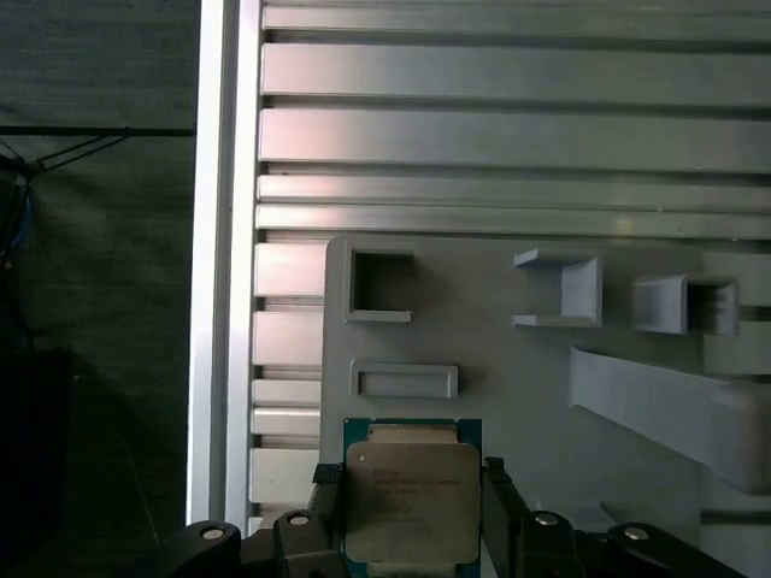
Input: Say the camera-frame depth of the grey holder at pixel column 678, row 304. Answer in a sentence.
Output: The distance between the lens and the grey holder at pixel column 678, row 304 is 23.4 cm.
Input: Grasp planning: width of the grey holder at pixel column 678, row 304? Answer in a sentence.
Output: To grasp the grey holder at pixel column 678, row 304, the gripper must open about 2.8 cm.
